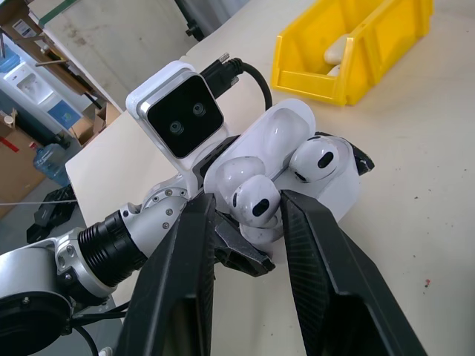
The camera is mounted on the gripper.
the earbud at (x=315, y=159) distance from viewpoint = 0.106 m.
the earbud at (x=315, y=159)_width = 0.018 m.
